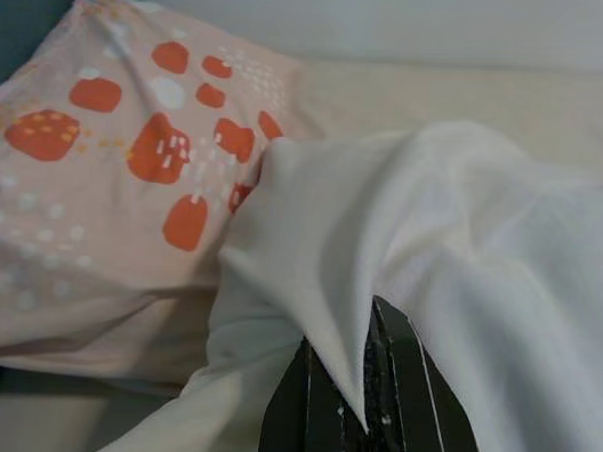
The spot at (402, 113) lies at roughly 82.1 cm from the camera.
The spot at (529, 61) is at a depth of 97.8 cm.
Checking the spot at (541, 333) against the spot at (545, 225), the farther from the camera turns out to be the spot at (545, 225).
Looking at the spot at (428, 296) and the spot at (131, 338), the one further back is the spot at (131, 338).
